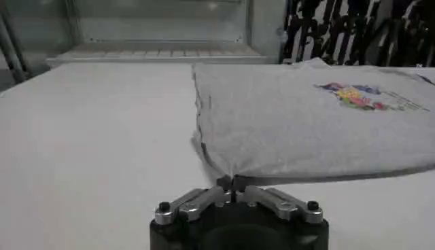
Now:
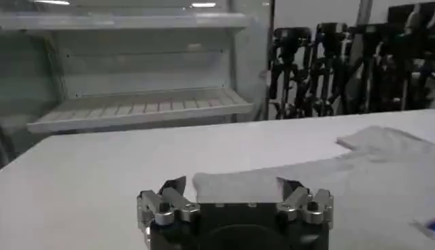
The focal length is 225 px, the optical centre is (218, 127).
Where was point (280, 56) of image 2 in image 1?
[300, 10]
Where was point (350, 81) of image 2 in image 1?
[372, 45]
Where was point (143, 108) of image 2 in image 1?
[156, 53]
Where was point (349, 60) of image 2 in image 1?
[375, 20]
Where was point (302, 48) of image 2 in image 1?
[324, 2]
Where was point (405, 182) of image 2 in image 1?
[402, 120]
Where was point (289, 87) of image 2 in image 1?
[306, 42]
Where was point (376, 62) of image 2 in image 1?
[404, 24]
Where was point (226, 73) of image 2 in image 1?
[242, 26]
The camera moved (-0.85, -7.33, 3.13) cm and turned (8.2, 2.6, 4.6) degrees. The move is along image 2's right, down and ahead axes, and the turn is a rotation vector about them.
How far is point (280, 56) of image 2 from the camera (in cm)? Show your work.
Same point in image 1: (300, 10)
Lens distortion: small
Without the rotation = (300, 10) rotated by (-8.2, -2.6, -4.6) degrees = (276, 44)
Shift in y = 44 - 56 = -12 px
Pixels from centre = 44 - 127 = -83 px
Depth = (focal length * move down - pixels from centre * move ahead) / shift = (225 * (-7.33) - (-83) * 3.13) / (-12) = (-1649.25 - (-259.79)) / (-12) = -1389.46 / (-12) = 115.8 cm
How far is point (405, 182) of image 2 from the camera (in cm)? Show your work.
Same point in image 1: (402, 120)
Lens distortion: small
Without the rotation = (402, 120) rotated by (-8.2, -2.6, -4.6) degrees = (386, 138)
Shift in y = 138 - 182 = -44 px
Pixels from centre = 138 - 127 = 11 px
Depth = (focal length * move down - pixels from centre * move ahead) / shift = (225 * (-7.33) - 11 * 3.13) / (-44) = (-1649.25 - 34.43) / (-44) = -1683.68 / (-44) = 38.3 cm
